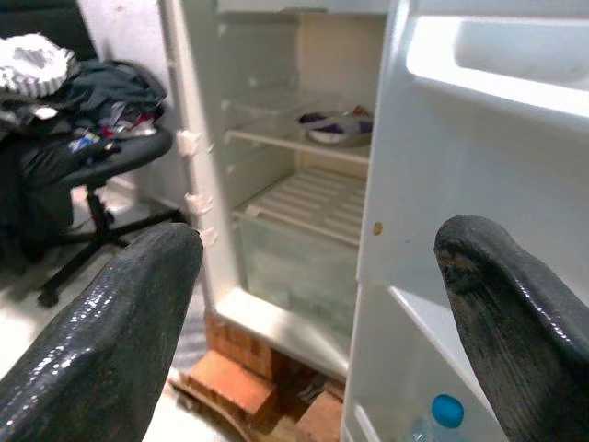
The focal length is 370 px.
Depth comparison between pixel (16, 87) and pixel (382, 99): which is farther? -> pixel (16, 87)
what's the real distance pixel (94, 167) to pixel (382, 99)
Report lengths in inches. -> 39.4
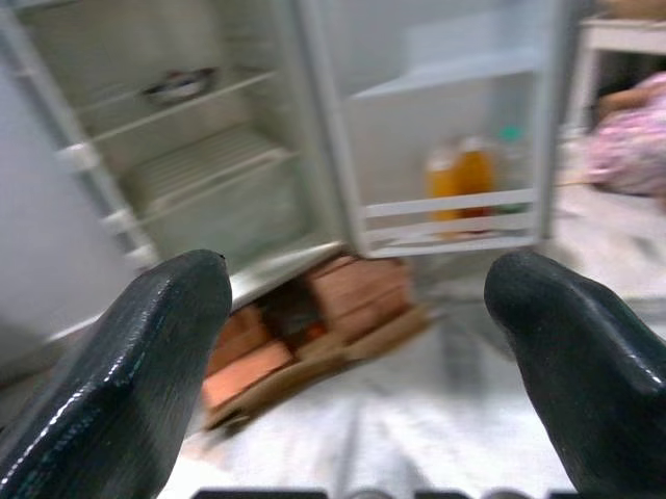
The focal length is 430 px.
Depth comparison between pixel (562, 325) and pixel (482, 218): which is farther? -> pixel (482, 218)
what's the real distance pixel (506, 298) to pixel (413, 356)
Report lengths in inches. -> 38.6
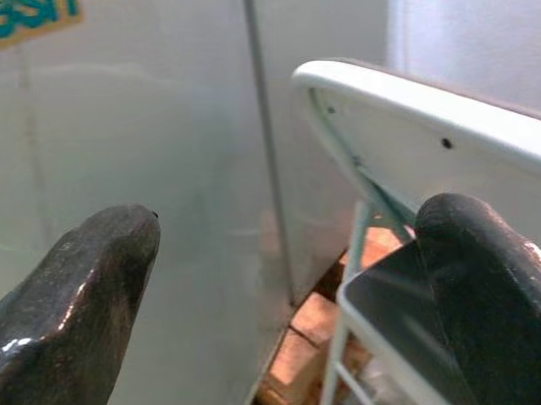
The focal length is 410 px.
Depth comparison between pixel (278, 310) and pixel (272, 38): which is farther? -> pixel (278, 310)
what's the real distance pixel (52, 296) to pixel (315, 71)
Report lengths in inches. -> 12.1
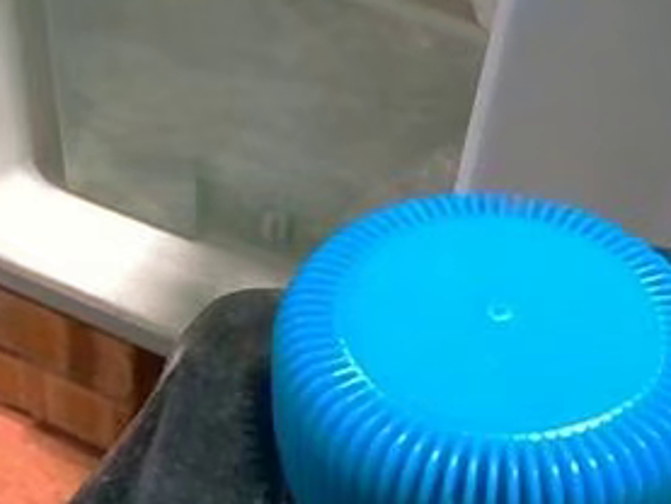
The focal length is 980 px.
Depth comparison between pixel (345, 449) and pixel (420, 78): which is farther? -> pixel (420, 78)
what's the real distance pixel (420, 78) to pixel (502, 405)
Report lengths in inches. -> 20.3
